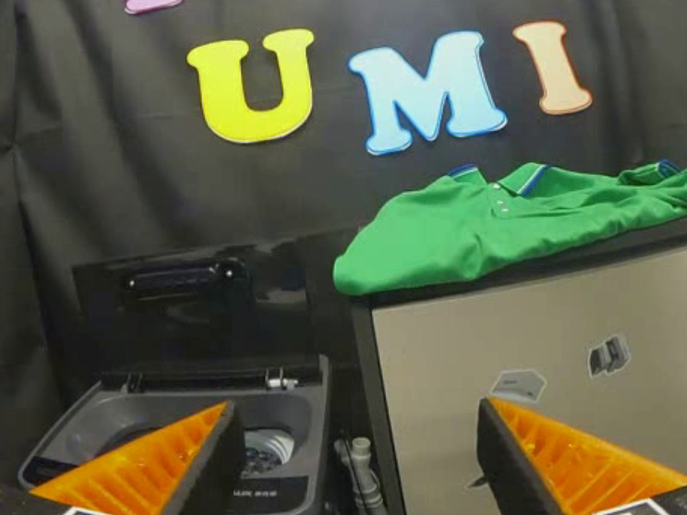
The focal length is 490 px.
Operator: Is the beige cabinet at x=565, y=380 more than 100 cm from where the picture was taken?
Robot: no
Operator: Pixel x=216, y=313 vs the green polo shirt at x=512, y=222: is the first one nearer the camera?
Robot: no
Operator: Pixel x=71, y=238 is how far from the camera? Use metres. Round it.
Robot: 1.05
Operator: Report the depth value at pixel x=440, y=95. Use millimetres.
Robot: 1142
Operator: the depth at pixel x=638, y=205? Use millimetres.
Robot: 371
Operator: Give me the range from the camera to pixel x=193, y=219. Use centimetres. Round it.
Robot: 115
